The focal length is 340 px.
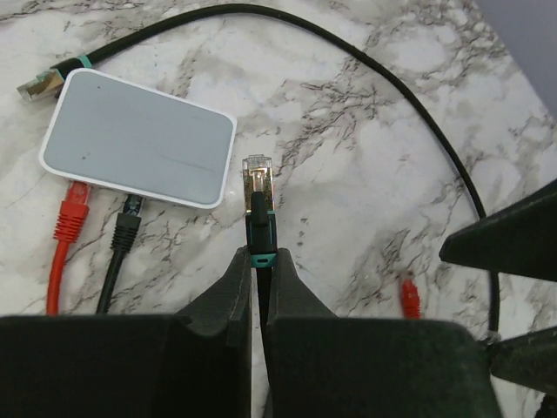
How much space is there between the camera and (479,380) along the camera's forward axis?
0.103 feet

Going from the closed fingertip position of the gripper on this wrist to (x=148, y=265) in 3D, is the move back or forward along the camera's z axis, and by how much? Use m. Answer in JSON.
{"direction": "forward", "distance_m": 0.064}

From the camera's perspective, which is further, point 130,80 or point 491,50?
point 491,50

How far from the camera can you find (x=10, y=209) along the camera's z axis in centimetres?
19.2

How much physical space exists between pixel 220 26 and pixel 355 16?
143mm

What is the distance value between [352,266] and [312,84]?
6.20 inches

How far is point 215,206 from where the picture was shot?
0.706 feet

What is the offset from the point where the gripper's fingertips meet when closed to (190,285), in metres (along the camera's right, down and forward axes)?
(-0.052, 0.028, 0.071)

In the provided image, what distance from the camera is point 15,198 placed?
0.637ft

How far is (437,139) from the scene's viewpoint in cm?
33.7

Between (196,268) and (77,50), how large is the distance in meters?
0.166

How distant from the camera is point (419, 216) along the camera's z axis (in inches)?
12.05

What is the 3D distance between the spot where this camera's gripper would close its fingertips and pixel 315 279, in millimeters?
114

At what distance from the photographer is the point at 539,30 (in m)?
0.409

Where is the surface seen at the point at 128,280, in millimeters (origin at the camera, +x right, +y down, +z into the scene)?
(-93, 41, 207)

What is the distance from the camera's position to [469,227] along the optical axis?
0.506 ft

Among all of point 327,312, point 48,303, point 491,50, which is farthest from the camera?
point 491,50

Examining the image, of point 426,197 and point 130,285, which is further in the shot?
point 426,197

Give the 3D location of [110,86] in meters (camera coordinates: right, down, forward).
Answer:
(-0.104, -0.077, 0.206)

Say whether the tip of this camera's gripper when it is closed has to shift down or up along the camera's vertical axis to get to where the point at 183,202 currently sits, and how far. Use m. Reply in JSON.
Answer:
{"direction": "up", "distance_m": 0.025}

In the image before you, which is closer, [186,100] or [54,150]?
[54,150]

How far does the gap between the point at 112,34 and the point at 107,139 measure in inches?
3.63

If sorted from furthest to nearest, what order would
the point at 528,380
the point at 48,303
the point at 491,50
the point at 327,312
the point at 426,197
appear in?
1. the point at 491,50
2. the point at 426,197
3. the point at 48,303
4. the point at 528,380
5. the point at 327,312

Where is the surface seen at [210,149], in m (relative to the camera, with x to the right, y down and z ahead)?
(-0.046, -0.041, 0.222)

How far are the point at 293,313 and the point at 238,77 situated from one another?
23.0 centimetres

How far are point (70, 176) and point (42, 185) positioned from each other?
2.9 centimetres

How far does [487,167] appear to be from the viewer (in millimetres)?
358
